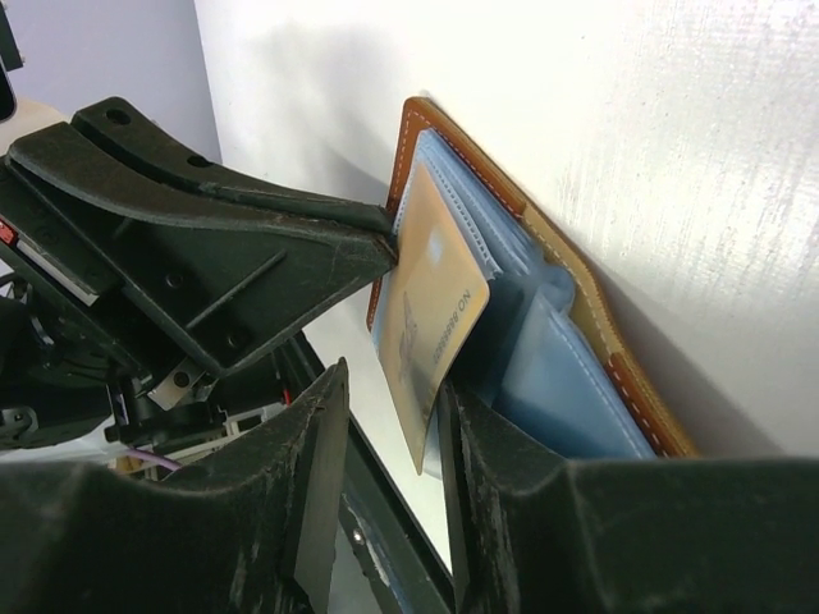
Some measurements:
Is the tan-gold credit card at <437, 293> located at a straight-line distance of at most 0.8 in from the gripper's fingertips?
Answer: No
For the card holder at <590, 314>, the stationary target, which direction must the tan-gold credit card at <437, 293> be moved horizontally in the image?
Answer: Right
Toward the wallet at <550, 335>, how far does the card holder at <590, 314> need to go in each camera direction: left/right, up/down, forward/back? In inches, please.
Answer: Left by 0.3 in, down by 0.2 in, forward by 0.0 in
